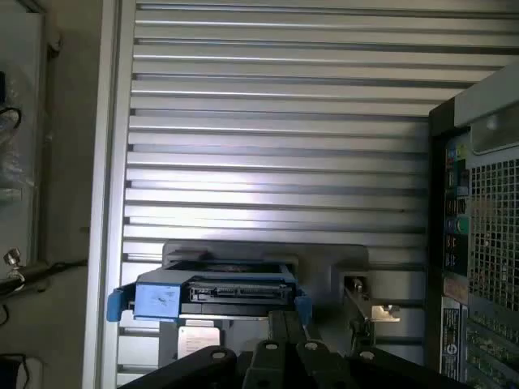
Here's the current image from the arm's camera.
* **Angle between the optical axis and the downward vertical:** 4°
